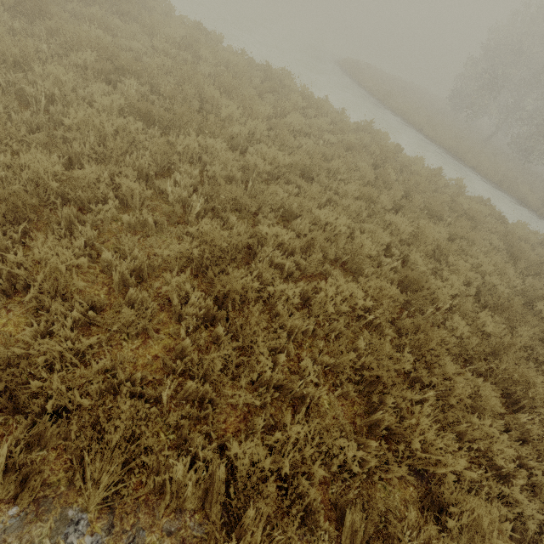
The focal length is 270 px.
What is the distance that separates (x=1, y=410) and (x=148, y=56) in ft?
28.8

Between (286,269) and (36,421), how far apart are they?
319 cm

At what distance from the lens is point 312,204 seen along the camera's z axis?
18.3ft

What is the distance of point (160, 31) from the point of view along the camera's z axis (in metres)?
7.99

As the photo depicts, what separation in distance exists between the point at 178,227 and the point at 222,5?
2622 centimetres

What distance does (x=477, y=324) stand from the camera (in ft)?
17.2

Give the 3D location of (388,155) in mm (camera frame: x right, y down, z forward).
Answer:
(4042, -4042, 9406)

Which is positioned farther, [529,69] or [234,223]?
[529,69]

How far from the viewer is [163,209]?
4.04 meters

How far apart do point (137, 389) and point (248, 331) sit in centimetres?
127

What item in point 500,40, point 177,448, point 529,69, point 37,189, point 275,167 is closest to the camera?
point 177,448

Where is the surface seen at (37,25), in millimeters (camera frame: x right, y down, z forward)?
(-5236, -5521, 6082)

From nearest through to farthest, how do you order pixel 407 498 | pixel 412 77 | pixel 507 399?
pixel 407 498 → pixel 507 399 → pixel 412 77

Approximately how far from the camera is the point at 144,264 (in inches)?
130

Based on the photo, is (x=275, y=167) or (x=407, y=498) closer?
(x=407, y=498)

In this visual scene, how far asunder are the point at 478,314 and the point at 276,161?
16.8ft

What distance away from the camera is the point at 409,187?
8.69 metres

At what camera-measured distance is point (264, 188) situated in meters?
5.59

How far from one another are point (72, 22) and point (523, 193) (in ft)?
75.2

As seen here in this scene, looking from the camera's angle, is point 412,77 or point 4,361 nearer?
point 4,361

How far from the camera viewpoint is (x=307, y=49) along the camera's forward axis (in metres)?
22.8

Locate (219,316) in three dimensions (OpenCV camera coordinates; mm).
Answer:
(-625, 534, 3252)

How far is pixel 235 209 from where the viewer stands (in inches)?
201
